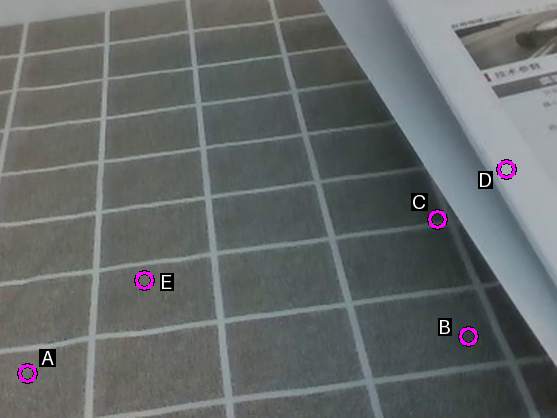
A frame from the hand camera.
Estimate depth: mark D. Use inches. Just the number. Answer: 13
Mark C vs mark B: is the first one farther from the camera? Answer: Yes
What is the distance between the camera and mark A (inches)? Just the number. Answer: 14
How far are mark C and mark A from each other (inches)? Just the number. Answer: 7
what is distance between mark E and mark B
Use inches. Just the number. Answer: 5
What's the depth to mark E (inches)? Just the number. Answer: 15
